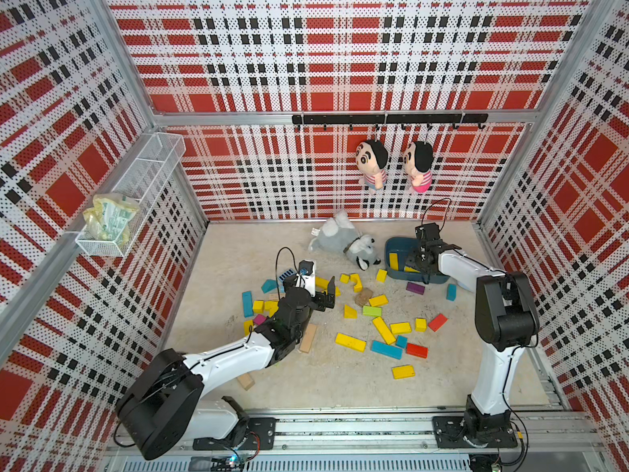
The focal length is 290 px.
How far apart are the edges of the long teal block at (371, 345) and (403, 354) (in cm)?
9.7
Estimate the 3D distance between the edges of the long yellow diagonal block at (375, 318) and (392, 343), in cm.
9.1
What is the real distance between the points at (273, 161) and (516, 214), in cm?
90.0
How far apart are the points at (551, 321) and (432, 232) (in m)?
0.480
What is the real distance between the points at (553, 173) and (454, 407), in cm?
74.1
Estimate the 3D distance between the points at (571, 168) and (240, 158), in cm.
102.2
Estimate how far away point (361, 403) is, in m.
0.797
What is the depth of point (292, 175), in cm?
111.8
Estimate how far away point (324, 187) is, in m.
1.167
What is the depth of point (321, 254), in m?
1.125
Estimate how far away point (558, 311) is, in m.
0.873
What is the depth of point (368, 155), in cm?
93.1
